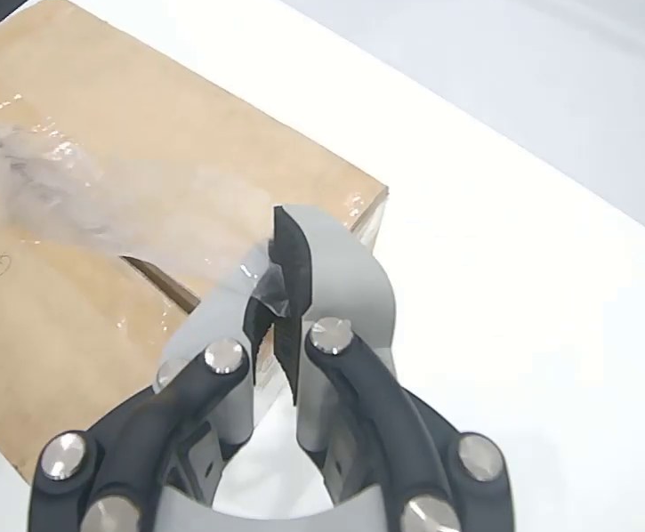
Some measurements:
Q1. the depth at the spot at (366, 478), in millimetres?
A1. 78 mm.

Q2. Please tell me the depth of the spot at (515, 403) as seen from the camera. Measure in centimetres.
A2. 36.9 cm.

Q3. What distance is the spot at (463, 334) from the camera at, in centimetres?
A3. 38.4 cm.

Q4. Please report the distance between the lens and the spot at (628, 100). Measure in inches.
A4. 44.7 in.

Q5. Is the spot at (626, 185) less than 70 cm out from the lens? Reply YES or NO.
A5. NO.

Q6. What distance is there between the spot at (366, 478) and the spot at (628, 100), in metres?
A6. 1.418 m.

